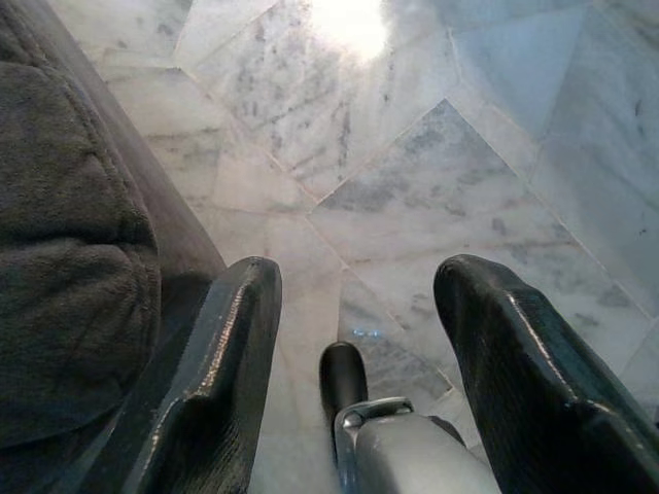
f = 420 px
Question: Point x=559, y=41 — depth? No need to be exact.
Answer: The depth is 0.74 metres.

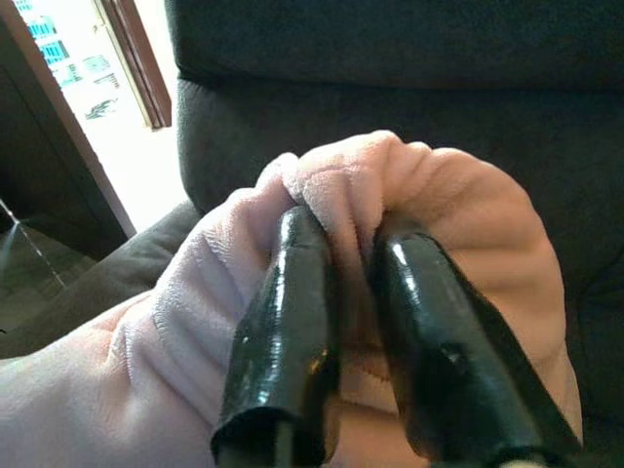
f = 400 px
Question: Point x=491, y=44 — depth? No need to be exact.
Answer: The depth is 0.32 metres.

